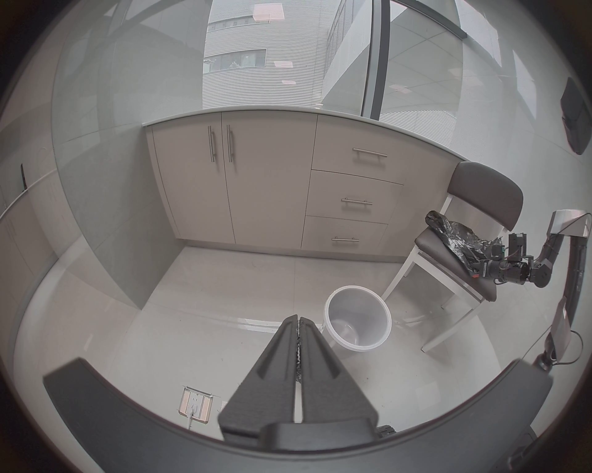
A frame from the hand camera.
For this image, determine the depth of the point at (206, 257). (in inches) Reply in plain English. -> In camera coordinates, the point at (206, 257) has a depth of 36.5 in.
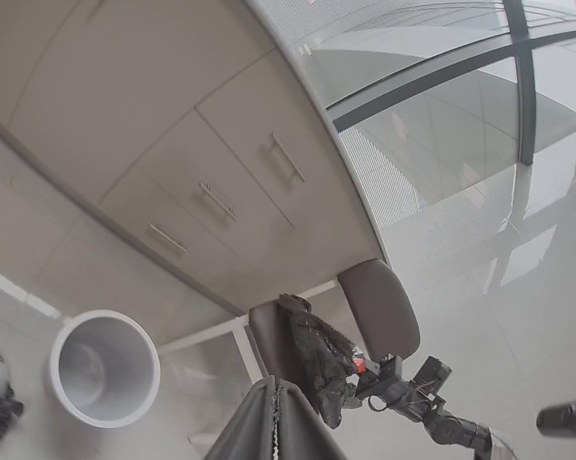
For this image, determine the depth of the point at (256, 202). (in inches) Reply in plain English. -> In camera coordinates, the point at (256, 202) has a depth of 26.5 in.
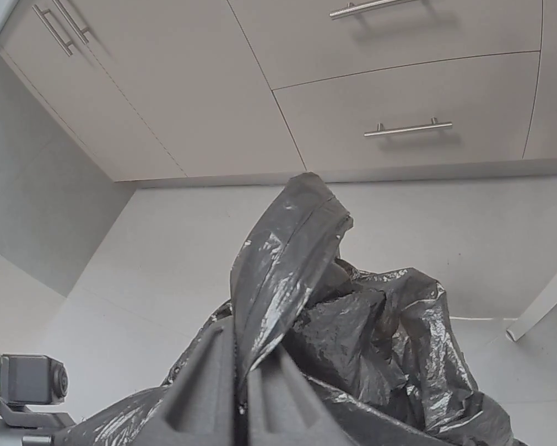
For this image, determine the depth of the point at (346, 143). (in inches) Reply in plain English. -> In camera coordinates, the point at (346, 143) has a depth of 21.8 in.
